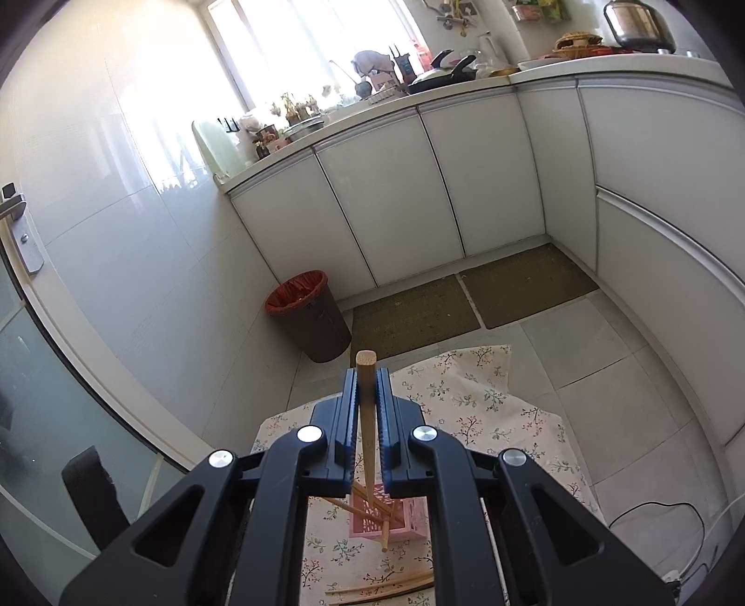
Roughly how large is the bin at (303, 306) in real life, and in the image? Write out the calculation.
Physical size ≈ 36.8 cm
Edges: (290, 278), (324, 361)
Size in the image = √((324 − 290)² + (361 − 278)²) = 90 px
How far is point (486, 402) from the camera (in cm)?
44.3
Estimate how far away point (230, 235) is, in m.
0.984
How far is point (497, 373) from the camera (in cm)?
55.3
